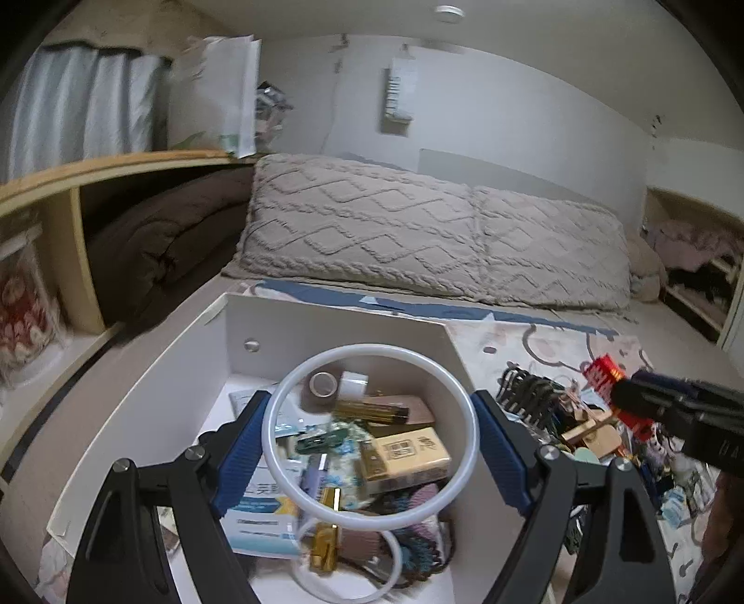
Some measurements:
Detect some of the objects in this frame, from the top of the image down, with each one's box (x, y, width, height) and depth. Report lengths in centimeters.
beige knitted pillow: [226, 154, 257, 146]; 66.4 cm
white storage box: [48, 294, 475, 310]; 32.3 cm
white plastic ring: [261, 344, 218, 188]; 6.9 cm
white tape roll: [337, 371, 32, 30]; 31.0 cm
white tape roll: [308, 372, 30, 27]; 31.5 cm
blue white packet: [228, 390, 78, 48]; 27.1 cm
gold tube: [334, 400, 76, 24]; 28.4 cm
beige small box: [360, 427, 91, 67]; 21.9 cm
blue white packet: [220, 456, 86, 102]; 15.5 cm
gold tube: [310, 487, 31, 86]; 15.7 cm

